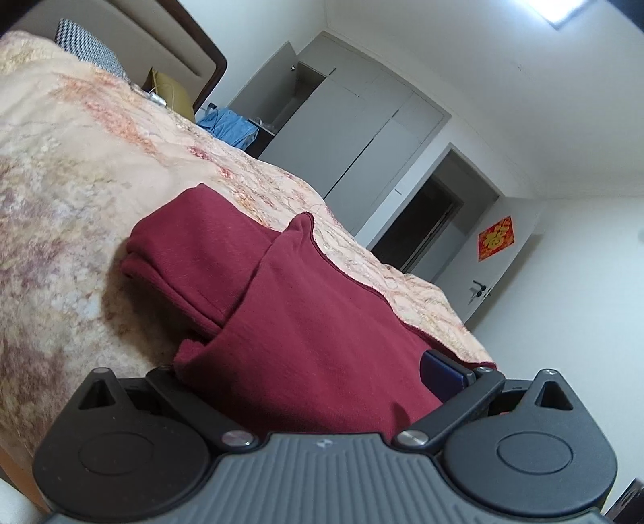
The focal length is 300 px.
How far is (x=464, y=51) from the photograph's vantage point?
1.904 m

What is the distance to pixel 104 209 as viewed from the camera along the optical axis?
134 mm

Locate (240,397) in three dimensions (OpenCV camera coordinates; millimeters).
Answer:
(-30, 41, 97)

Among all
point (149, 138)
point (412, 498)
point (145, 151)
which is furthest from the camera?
point (149, 138)

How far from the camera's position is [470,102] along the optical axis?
2.543 meters

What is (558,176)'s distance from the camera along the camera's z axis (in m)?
2.344

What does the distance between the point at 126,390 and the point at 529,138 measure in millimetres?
3441

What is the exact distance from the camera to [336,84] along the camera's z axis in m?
2.756

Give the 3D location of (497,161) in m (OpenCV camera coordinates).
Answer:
(1.954, -1.334, 2.790)

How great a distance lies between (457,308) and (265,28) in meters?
3.089

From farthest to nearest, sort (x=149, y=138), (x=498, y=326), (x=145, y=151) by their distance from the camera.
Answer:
(x=498, y=326) > (x=149, y=138) > (x=145, y=151)

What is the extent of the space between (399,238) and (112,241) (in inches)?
185.72

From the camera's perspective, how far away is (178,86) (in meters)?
1.308

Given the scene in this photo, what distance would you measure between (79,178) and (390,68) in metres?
3.540

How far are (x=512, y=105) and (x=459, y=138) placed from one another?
79.7cm

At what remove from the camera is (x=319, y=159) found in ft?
9.574

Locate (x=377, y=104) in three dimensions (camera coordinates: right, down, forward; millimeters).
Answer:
(558, -1871, 2775)

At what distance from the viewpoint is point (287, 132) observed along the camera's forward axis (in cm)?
288.4

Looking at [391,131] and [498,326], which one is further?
[391,131]

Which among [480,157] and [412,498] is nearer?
[412,498]

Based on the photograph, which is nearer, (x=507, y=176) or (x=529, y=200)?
(x=529, y=200)

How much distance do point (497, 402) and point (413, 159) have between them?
3.212 m

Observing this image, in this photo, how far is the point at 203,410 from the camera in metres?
0.071
